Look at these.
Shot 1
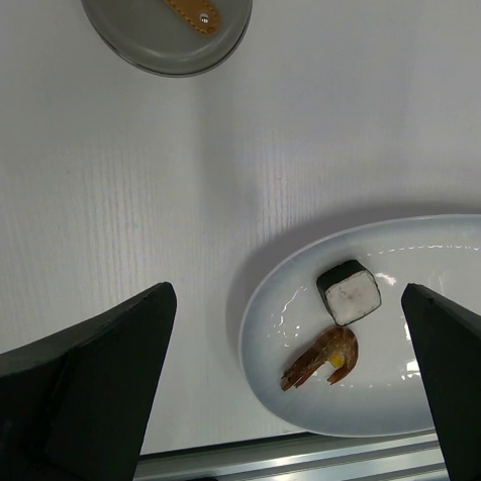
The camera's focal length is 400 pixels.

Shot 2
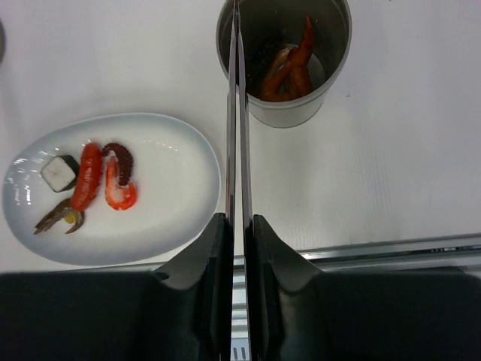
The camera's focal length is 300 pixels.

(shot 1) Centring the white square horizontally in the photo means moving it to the left.
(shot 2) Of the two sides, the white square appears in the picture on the left.
